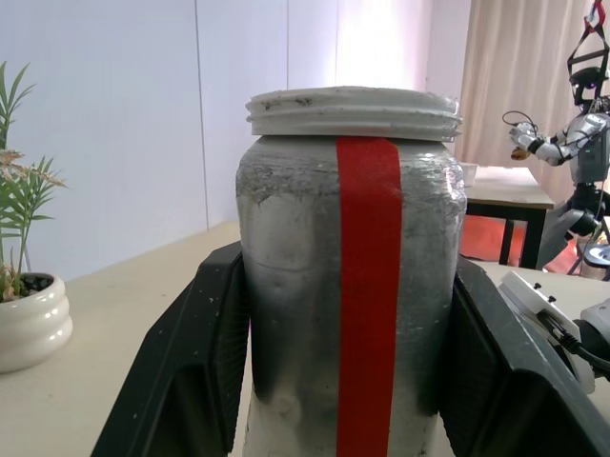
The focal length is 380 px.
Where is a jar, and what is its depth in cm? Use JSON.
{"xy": [348, 315], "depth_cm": 6.5}
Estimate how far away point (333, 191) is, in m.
0.061
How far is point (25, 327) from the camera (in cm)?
39.2
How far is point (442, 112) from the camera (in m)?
0.066
